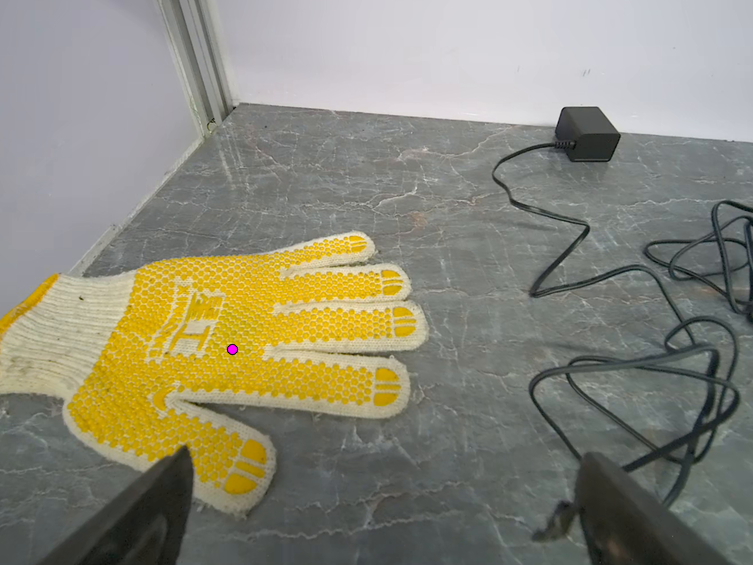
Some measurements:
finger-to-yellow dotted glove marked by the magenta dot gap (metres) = 0.14
